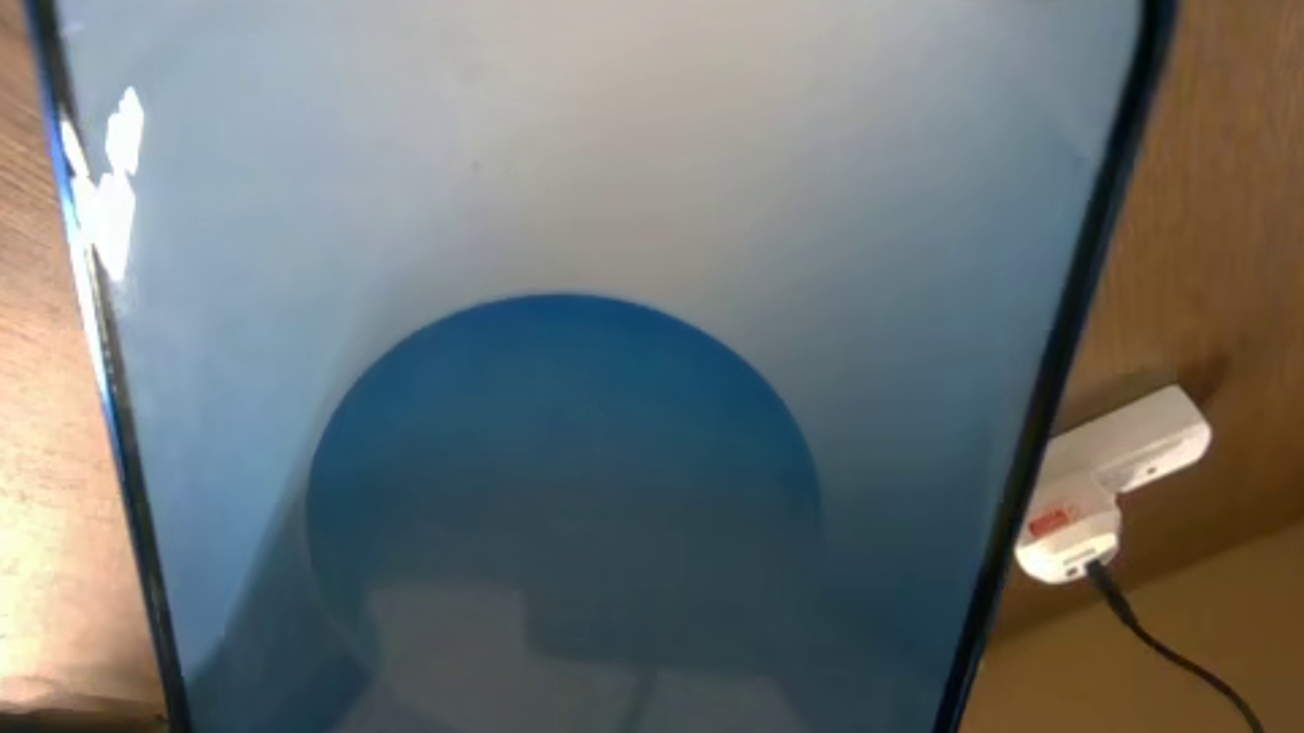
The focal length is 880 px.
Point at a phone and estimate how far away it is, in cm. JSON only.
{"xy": [585, 271], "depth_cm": 6.1}
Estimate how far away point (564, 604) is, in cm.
7.3
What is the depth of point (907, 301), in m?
0.062
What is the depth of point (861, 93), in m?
0.056
